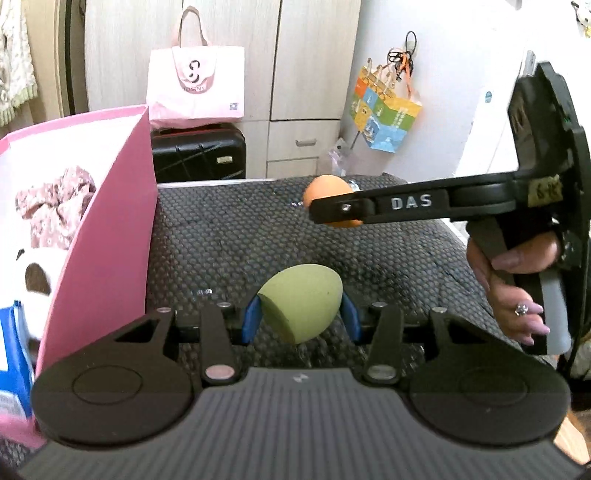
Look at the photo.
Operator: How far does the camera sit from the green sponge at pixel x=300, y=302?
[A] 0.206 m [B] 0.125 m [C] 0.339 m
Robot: [B]
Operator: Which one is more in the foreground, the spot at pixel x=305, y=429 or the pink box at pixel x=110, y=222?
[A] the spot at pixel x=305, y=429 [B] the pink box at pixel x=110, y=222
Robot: [A]
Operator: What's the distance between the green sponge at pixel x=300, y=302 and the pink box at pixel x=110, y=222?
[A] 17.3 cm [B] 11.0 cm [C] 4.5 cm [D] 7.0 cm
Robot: [B]
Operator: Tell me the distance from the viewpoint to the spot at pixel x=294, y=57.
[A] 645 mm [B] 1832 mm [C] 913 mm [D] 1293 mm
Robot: [C]
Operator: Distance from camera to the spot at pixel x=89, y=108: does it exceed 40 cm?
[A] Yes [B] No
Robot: [A]
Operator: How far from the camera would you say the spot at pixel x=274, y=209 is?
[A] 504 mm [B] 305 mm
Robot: [B]
